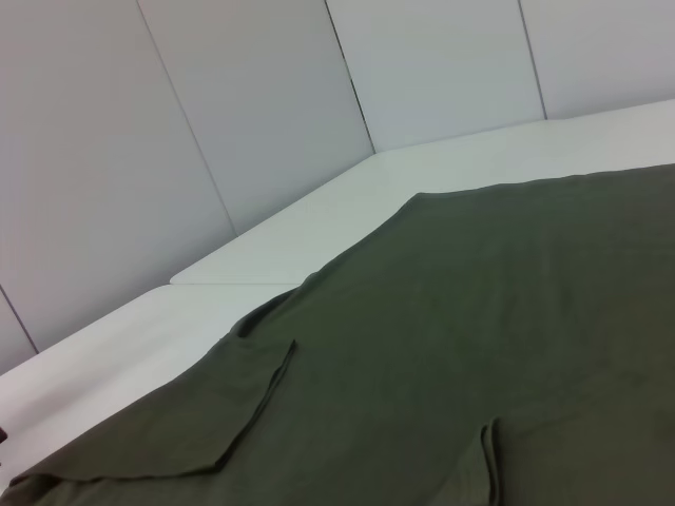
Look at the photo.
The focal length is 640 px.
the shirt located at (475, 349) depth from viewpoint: 19.2 inches.
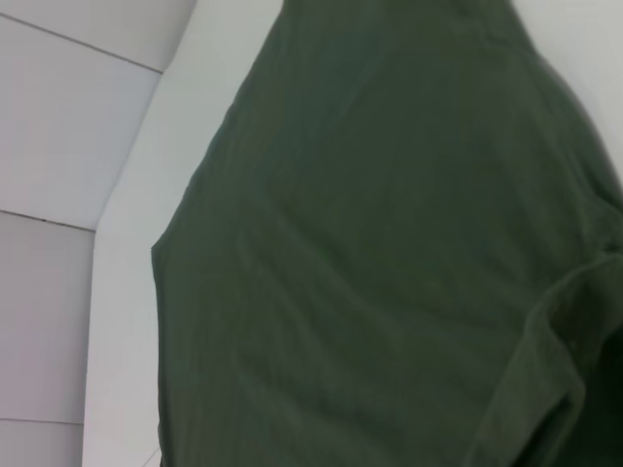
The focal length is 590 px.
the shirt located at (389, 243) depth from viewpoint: 13.3 inches.
